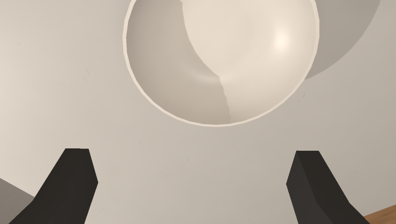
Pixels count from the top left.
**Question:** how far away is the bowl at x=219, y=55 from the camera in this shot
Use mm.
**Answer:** Seen from the camera, the bowl at x=219, y=55 lies at a depth of 297 millimeters.

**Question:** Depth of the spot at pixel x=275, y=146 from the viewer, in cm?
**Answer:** The depth of the spot at pixel x=275, y=146 is 38.0 centimeters.

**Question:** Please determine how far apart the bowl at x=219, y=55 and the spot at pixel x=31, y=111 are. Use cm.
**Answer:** A straight line from the bowl at x=219, y=55 to the spot at pixel x=31, y=111 would be 22.9 centimeters long.

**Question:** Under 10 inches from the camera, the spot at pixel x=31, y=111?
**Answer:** no

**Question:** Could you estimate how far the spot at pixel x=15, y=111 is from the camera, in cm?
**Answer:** In this image, the depth of the spot at pixel x=15, y=111 is roughly 34.0 centimeters.

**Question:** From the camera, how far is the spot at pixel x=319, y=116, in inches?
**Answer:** The z-distance from the camera to the spot at pixel x=319, y=116 is 13.9 inches.

